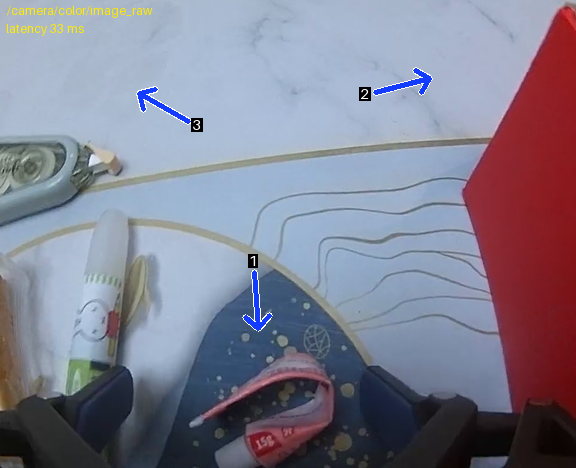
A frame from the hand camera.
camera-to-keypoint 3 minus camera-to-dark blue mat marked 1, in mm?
55mm
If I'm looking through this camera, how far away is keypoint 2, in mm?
223mm
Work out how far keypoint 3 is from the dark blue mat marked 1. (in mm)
143mm
